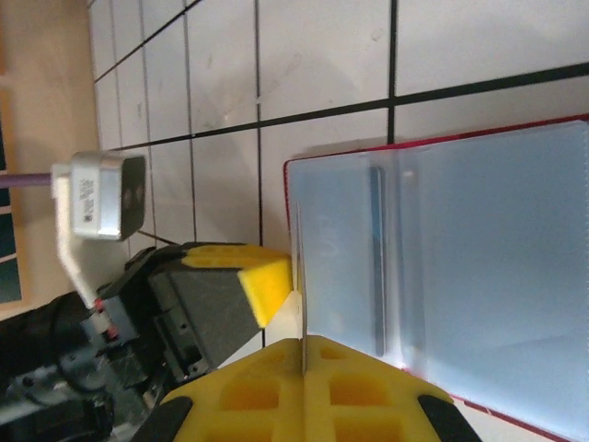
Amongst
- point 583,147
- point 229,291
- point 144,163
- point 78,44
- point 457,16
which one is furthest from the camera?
point 78,44

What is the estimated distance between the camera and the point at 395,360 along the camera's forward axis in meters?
0.16

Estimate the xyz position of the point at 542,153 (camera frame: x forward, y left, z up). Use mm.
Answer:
(112, -77, 22)

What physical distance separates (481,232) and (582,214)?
28 millimetres

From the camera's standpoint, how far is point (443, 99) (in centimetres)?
14.0

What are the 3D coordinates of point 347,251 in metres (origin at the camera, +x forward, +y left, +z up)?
(0.172, -0.025, -0.013)

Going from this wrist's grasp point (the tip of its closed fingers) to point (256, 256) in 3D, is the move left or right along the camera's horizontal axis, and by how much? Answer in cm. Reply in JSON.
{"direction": "left", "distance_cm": 2.4}

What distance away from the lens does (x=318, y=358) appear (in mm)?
78

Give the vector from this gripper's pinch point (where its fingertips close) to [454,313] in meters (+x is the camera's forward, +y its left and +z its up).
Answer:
(0.042, -0.058, 0.001)

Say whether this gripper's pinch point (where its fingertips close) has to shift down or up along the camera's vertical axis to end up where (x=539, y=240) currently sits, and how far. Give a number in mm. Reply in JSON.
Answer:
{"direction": "up", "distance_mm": 29}

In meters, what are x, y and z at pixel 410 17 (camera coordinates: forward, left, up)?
(0.147, -0.047, 0.084)

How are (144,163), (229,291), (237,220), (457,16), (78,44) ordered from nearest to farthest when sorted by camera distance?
1. (457,16)
2. (229,291)
3. (144,163)
4. (237,220)
5. (78,44)

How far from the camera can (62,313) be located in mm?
195

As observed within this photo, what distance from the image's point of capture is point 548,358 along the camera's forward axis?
114 mm

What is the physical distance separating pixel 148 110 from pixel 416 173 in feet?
1.05

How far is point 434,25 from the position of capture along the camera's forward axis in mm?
139

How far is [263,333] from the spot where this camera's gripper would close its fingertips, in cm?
16.7

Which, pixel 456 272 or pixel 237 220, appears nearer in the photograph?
pixel 456 272

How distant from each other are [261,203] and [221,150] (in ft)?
0.20

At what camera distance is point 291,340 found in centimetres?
8.7

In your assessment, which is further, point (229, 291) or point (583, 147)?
point (229, 291)

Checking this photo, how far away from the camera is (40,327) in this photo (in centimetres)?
19.2

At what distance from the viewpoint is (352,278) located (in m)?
0.17

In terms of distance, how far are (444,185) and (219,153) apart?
0.604 ft

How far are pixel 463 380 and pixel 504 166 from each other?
3.13 inches

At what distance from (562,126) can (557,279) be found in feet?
0.15

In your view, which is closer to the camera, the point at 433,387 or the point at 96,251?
the point at 433,387
